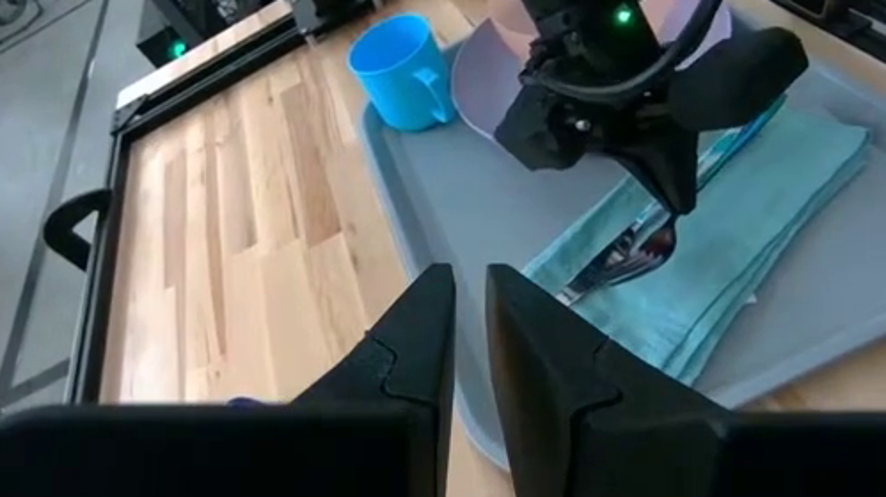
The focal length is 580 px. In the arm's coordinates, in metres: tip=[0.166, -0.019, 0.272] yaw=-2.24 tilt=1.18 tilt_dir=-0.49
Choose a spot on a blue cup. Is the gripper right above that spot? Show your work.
Blue cup: at (407, 94)
Going straight down, the gripper lands: below the picture
Offset right in the picture ≈ -0.116 m
Offset up in the picture ≈ 0.388 m
Picture right, in the arm's axes = (cos(yaw), sin(yaw)) = (cos(-2.24), sin(-2.24)) = (-0.620, -0.784)
Picture up, in the arm's axes = (-sin(yaw), cos(yaw)) = (0.784, -0.620)
Move = offset right × picture right + offset up × picture up = -0.116 × (-0.620, -0.784) + 0.388 × (0.784, -0.620) = (0.376, -0.150) m
Goal = tip + move = (0.166, -0.019) + (0.376, -0.150) = (0.542, -0.169) m
Length of the move = √(0.376² + (-0.150)²) = 0.405 m
Lined up (within 0.02 m)? 0.405 ≥ 0.02, so no
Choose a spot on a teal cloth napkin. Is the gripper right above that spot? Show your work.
Teal cloth napkin: at (666, 313)
Going straight down, the gripper lands: below the picture
Offset right in the picture ≈ 0.042 m
Offset up in the picture ≈ 0.145 m
Picture right, in the arm's axes = (cos(yaw), sin(yaw)) = (cos(-2.24), sin(-2.24)) = (-0.620, -0.784)
Picture up, in the arm's axes = (-sin(yaw), cos(yaw)) = (0.784, -0.620)
Move = offset right × picture right + offset up × picture up = 0.042 × (-0.620, -0.784) + 0.145 × (0.784, -0.620) = (0.088, -0.123) m
Goal = tip + move = (0.166, -0.019) + (0.088, -0.123) = (0.254, -0.142) m
Length of the move = √(0.088² + (-0.123)²) = 0.151 m
Lined up (within 0.02 m)? 0.151 ≥ 0.02, so no
